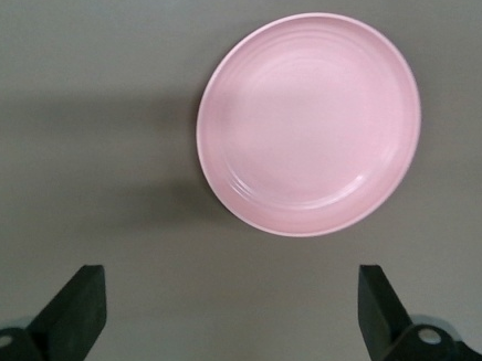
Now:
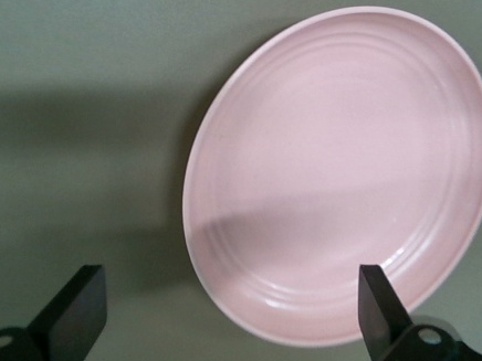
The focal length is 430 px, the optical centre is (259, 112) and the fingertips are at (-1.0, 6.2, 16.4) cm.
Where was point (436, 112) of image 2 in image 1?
[377, 84]
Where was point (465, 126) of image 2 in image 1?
[399, 95]
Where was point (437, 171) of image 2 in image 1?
[379, 127]
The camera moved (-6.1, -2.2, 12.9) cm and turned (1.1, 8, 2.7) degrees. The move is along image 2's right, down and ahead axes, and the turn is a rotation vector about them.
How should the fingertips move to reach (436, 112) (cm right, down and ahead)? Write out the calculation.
In image 1: (377, 84)
Lens distortion: small
Corrected for the turn = (377, 84) rotated by (-1.1, -8, -2.7) degrees = (313, 89)
Parallax in x = 313 - 436 = -123 px
Pixels from centre = 313 - 259 = 54 px
Depth = (focal length * move right - pixels from centre * move ahead) / parallax = (430 * (-6.1) - 54 * 12.9) / (-123) = (-2623 - 696.6) / (-123) = -3319.6 / (-123) = 27.0 cm
Right of the camera = (x - centre x) * depth / focal length = (436 - 259) * 27.0 / 430 = 11.1 cm
Down from the camera = (y - centre y) * depth / focal length = (112 - 112) * 27.0 / 430 = 0.0 cm
Offset = (right, down, depth) - fingertips = (11.1, 0.0, 27.0) - (-1.0, 6.2, 16.4) = (12.1, -6.2, 10.6) cm
Between the fingers? no
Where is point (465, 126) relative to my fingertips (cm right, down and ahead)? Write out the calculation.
In image 1: (399, 95)
Lens distortion: small
Corrected for the turn = (399, 95) rotated by (-1.1, -8, -2.7) degrees = (334, 99)
Parallax in x = 334 - 465 = -131 px
Pixels from centre = 334 - 259 = 75 px
Depth = (focal length * move right - pixels from centre * move ahead) / parallax = (430 * (-6.1) - 75 * 12.9) / (-131) = (-2623 - 967.5) / (-131) = -3590.5 / (-131) = 27.4 cm
Right of the camera = (x - centre x) * depth / focal length = (465 - 259) * 27.4 / 430 = 13.1 cm
Down from the camera = (y - centre y) * depth / focal length = (126 - 112) * 27.4 / 430 = 0.9 cm
Offset = (right, down, depth) - fingertips = (13.1, 0.9, 27.4) - (-1.0, 6.2, 16.4) = (14.1, -5.3, 11.0) cm
Between the fingers? no
